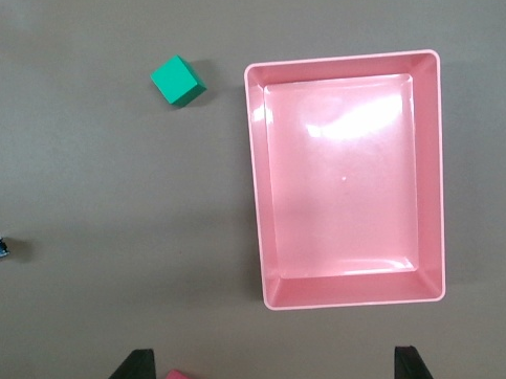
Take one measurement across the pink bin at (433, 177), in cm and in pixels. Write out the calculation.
Real size: about 32.6 cm
Edges: (341, 57), (356, 305)
Size in the image = sqrt((356 - 341)^2 + (305 - 57)^2) = 248 px
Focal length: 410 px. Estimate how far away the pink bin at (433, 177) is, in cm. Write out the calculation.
Depth = focal length * real size / size in the image = 410 * 32.6 / 248 = 53.9 cm
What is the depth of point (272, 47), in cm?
59.0
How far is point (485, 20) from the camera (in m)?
0.572
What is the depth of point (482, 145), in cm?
59.8
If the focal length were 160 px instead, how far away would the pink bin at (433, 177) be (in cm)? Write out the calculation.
Depth = focal length * real size / size in the image = 160 * 32.6 / 248 = 21.0 cm
